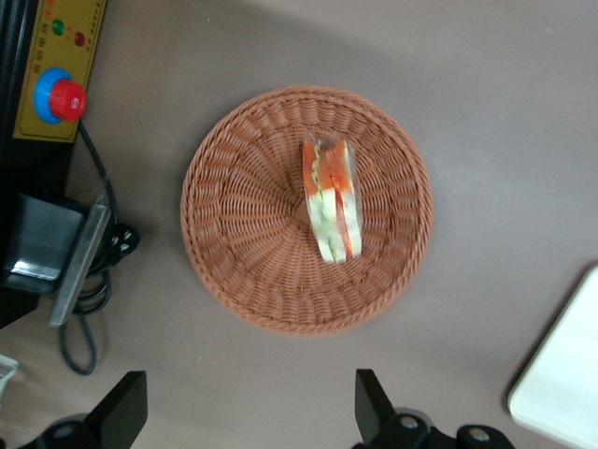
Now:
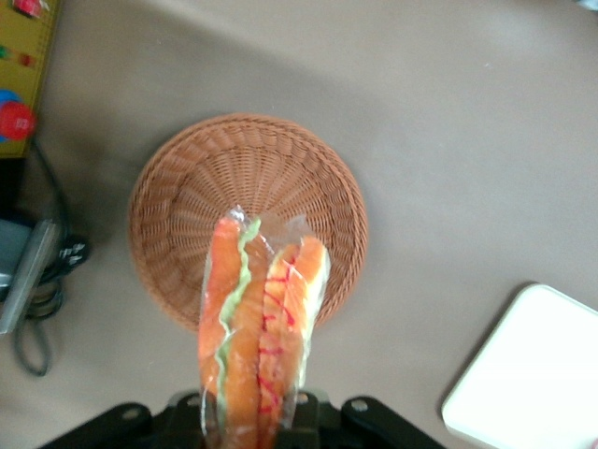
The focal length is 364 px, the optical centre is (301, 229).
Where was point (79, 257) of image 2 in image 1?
[128, 246]
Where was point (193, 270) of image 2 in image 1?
[245, 257]
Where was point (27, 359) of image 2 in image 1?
[72, 356]
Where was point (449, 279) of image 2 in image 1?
[513, 259]
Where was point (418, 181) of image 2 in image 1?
[477, 155]
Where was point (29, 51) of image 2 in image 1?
[83, 31]
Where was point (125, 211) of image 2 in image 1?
[173, 198]
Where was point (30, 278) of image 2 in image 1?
[85, 265]
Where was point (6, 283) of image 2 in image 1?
[55, 275]
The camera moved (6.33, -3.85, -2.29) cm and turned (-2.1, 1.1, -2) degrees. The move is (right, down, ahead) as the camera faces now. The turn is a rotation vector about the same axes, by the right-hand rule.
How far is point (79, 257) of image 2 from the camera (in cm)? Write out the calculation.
Match in image 1: (128, 246)
Lens distortion: small
Corrected for the turn = (128, 246) rotated by (2.1, -1.1, 2) degrees = (119, 227)
Shift in x = 119 − 79 = 40 px
Pixels from centre = 119 − 301 = -182 px
Depth = (focal length × move right − pixels from centre × move ahead) / shift = (364 × 6.33 − (-182) × (-2.29)) / 40 = (2304.12 − 416.78) / 40 = 1887.34 / 40 = 47.2 cm
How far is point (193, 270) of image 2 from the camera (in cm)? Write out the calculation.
Match in image 1: (245, 257)
Lens distortion: small
Corrected for the turn = (245, 257) rotated by (2.1, -1.1, 2) degrees = (237, 242)
Shift in x = 237 − 193 = 44 px
Pixels from centre = 237 − 301 = -64 px
Depth = (focal length × move right − pixels from centre × move ahead) / shift = (364 × 6.33 − (-64) × (-2.29)) / 44 = (2304.12 − 146.56) / 44 = 2157.56 / 44 = 49.0 cm
